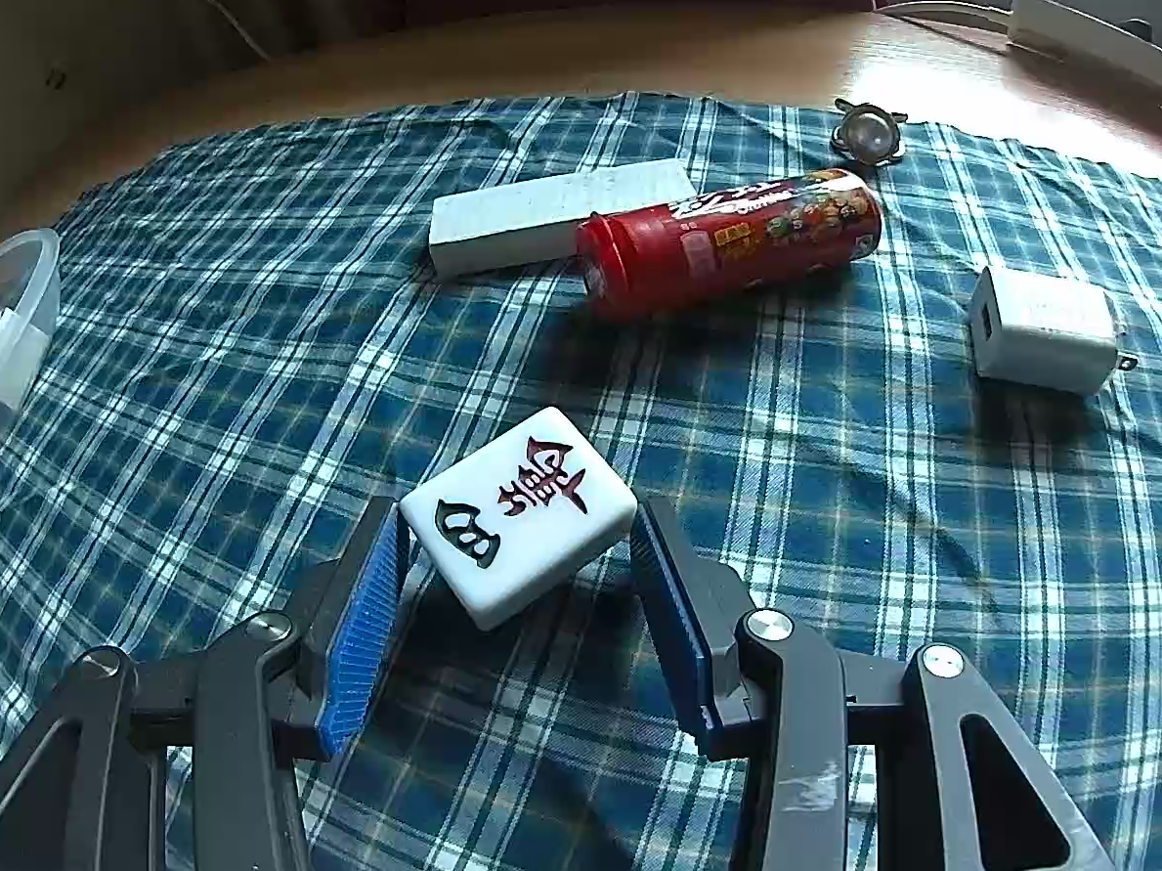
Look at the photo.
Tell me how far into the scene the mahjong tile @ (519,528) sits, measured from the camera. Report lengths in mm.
109 mm
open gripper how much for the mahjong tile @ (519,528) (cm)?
3.8 cm
